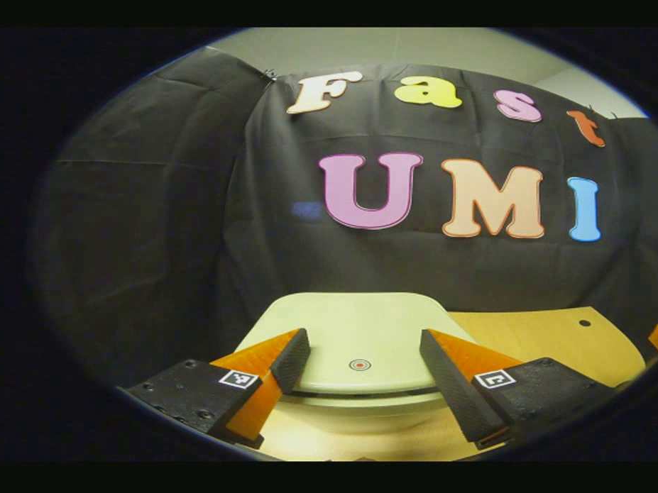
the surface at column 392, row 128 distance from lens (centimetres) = 61.6
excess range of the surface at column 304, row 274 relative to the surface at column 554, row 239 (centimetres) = 39.8
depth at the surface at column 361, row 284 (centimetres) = 77.4
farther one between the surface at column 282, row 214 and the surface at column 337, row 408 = surface at column 282, row 214
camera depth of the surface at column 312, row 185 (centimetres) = 73.0
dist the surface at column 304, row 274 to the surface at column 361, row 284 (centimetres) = 22.4
